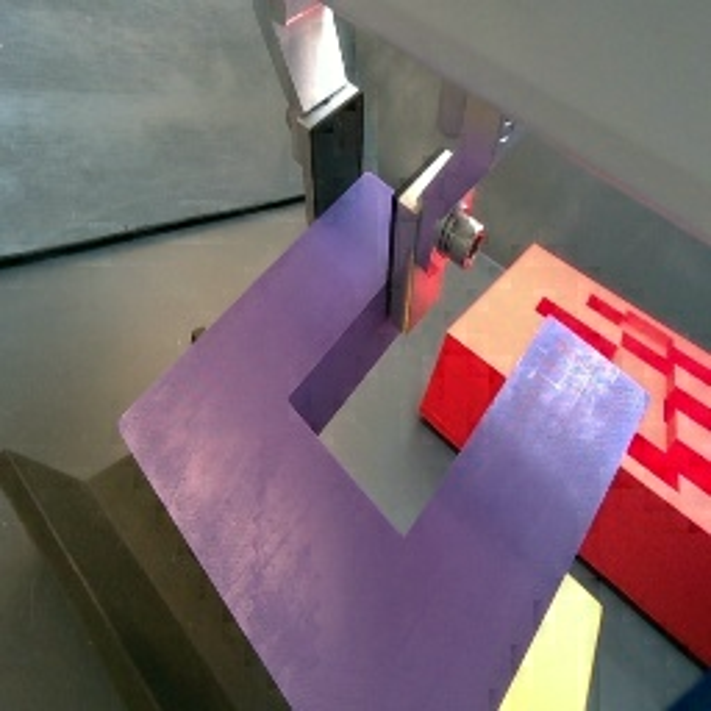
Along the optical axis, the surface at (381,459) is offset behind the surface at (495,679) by 13.3 cm.
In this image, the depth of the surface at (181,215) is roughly 35.4 cm.
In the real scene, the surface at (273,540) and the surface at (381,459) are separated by 12.3 cm, point to point.
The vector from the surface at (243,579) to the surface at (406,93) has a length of 53.4 cm.
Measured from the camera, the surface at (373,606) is 13.1 cm away.
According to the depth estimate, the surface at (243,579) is 13.8 cm from the camera.
